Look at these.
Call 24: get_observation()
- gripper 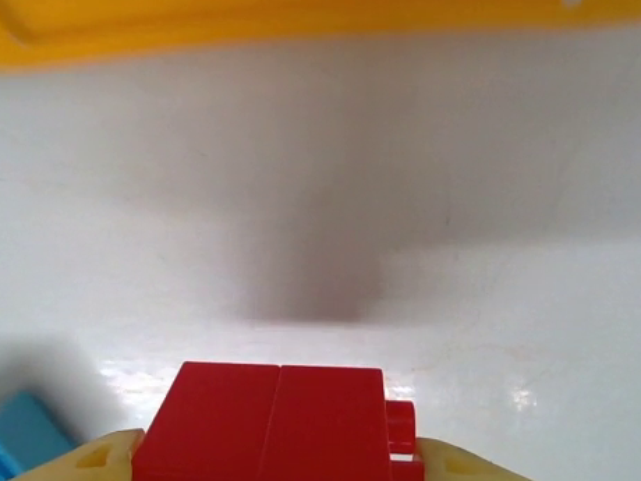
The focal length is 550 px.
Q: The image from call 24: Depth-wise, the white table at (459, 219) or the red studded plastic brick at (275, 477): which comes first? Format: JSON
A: {"result": "red studded plastic brick"}
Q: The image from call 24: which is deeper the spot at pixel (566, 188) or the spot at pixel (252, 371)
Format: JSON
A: {"result": "spot at pixel (566, 188)"}
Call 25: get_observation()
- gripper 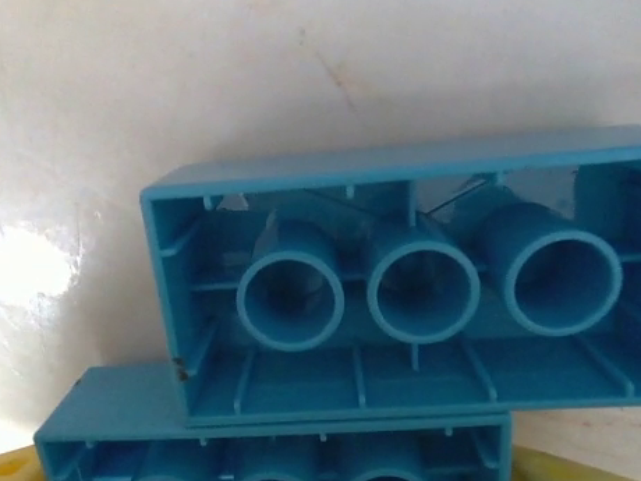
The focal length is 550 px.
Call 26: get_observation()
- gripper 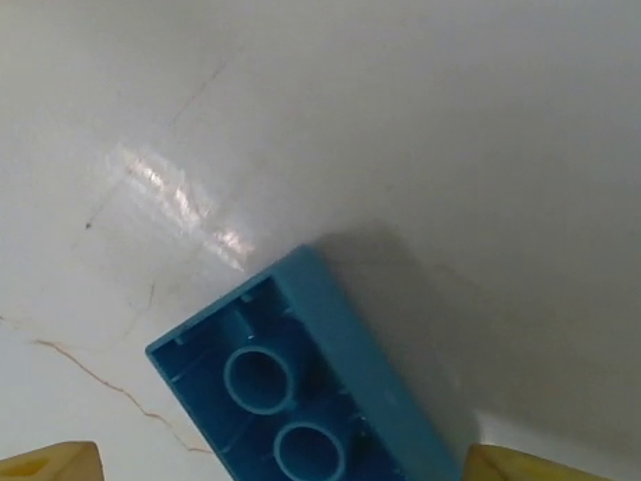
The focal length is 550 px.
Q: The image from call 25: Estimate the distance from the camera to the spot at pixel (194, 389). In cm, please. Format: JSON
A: {"result_cm": 7.1}
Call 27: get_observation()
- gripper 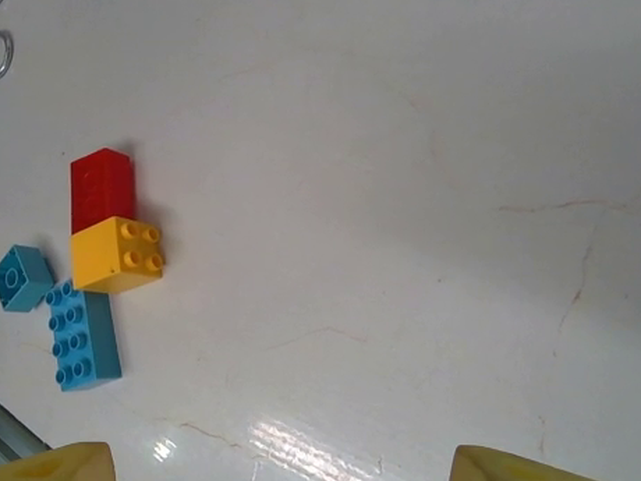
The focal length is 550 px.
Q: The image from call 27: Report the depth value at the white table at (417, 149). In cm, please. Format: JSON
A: {"result_cm": 24.7}
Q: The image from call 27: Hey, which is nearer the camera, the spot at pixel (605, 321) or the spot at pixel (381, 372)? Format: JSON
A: {"result": "spot at pixel (605, 321)"}
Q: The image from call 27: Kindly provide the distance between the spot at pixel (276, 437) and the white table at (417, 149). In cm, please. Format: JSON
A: {"result_cm": 14.7}
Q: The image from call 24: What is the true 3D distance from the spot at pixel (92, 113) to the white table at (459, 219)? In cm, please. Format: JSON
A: {"result_cm": 9.0}
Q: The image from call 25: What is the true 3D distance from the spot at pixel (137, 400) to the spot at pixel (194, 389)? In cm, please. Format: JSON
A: {"result_cm": 1.4}
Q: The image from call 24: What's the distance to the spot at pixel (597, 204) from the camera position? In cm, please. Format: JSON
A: {"result_cm": 12.9}
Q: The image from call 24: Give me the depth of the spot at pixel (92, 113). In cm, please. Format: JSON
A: {"result_cm": 12.8}
